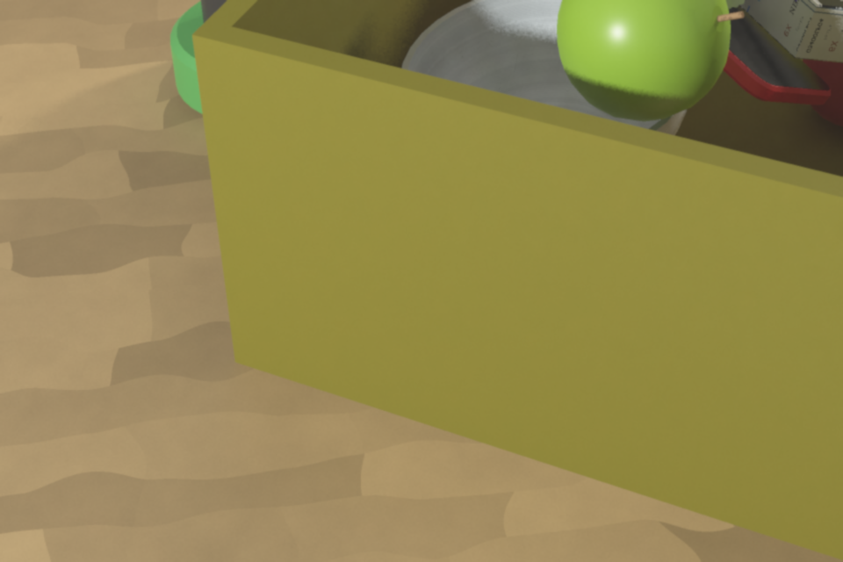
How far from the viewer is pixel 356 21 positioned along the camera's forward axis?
2.153 ft

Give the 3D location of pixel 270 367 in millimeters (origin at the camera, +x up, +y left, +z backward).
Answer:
(-38, 66, -653)

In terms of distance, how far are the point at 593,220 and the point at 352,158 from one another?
0.094m

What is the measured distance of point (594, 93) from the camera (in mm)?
587

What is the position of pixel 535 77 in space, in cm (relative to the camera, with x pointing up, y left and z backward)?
(9.5, -5.3, -70.0)

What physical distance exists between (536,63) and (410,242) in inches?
6.62

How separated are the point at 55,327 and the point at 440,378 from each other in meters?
0.189

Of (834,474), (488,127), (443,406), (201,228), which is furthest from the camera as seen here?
(201,228)

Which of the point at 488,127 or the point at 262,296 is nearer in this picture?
the point at 488,127

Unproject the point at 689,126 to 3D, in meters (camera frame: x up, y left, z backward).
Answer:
(0.082, -0.141, -0.785)

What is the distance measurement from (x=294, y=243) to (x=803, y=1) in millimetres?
252

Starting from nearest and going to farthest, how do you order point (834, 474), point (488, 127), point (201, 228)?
point (488, 127)
point (834, 474)
point (201, 228)

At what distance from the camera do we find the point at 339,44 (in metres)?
0.646

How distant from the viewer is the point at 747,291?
514 millimetres

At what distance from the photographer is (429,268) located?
0.572 m

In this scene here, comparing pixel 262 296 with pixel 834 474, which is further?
pixel 262 296

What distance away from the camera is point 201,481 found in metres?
0.610

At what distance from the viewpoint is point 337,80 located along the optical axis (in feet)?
1.746

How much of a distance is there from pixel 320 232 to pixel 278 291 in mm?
45

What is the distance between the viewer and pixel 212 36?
54.7cm

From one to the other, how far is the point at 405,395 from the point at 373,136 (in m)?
0.132

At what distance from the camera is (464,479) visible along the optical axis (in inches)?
24.00

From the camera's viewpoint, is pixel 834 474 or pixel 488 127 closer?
pixel 488 127
